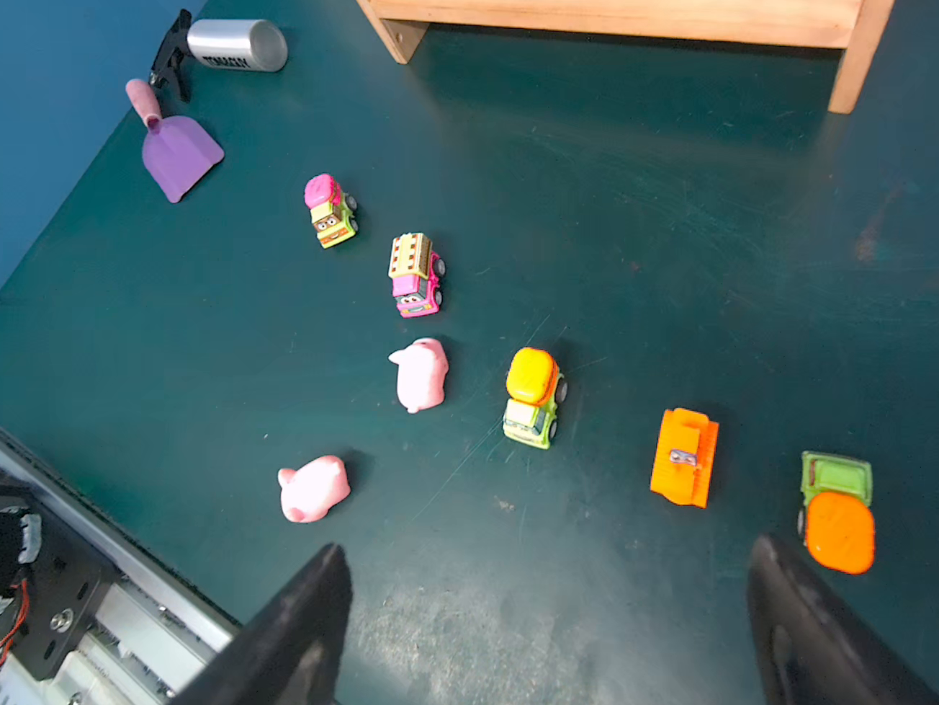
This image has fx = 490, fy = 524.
Toward the orange-green vehicle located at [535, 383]: must the pink pig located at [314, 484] shift left or right in the frame?
right
Would a 0.09 meters forward shift leave the gripper's fingertips short of the orange-green vehicle?
yes
